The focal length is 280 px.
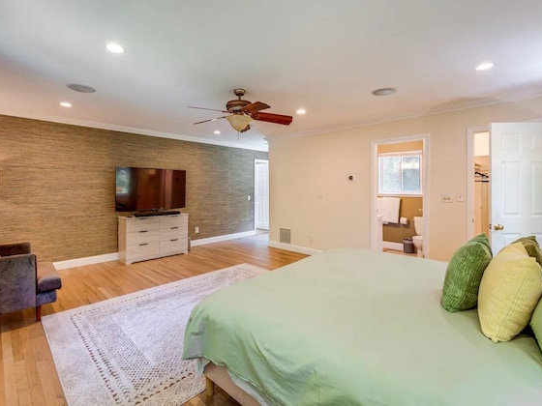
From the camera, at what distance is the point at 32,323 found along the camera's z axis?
253cm

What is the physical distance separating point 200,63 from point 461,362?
8.47 feet

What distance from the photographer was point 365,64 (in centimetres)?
246

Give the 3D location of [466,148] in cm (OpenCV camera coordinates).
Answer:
(241, -67, 357)

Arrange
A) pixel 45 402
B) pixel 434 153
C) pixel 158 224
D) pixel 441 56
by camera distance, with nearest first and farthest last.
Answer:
pixel 45 402
pixel 441 56
pixel 434 153
pixel 158 224

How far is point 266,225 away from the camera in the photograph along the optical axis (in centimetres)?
806

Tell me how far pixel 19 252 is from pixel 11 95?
1.71m

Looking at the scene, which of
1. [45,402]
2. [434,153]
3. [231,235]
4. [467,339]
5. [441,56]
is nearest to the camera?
[467,339]

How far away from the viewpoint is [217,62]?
7.81ft

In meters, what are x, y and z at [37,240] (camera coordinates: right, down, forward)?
(-3.36, 0.54, 3.90)

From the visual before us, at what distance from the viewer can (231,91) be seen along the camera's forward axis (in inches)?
119

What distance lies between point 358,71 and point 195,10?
1538mm

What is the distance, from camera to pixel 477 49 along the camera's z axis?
2237mm

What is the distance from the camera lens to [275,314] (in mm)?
1434

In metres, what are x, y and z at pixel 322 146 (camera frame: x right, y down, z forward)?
(0.92, -1.02, 5.09)

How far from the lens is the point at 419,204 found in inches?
222

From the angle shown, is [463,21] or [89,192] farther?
[89,192]

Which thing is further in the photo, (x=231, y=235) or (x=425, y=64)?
(x=231, y=235)

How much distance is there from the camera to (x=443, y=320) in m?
1.37

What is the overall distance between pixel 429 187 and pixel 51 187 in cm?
538

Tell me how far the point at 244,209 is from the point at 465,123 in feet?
15.7

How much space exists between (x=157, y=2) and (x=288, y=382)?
2.14 m

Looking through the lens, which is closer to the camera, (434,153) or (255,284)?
(255,284)
